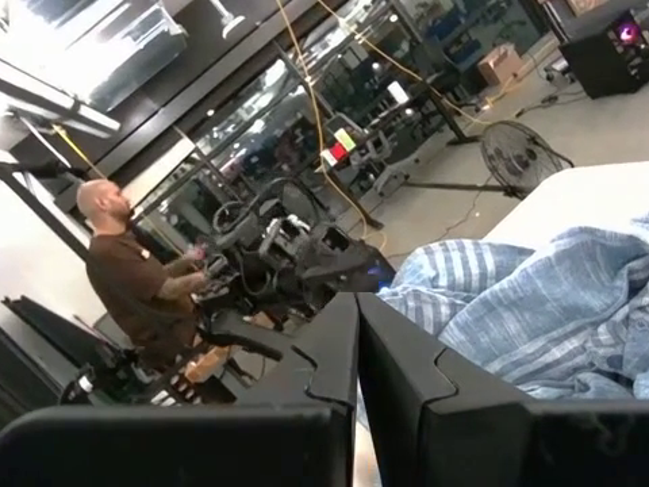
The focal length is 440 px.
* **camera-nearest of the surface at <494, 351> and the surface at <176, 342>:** surface at <494, 351>
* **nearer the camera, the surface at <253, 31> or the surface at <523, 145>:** surface at <523, 145>
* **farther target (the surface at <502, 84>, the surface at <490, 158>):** surface at <502, 84>
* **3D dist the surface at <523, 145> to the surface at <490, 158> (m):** 0.27
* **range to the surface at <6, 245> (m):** 3.60
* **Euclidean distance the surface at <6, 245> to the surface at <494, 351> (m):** 4.25
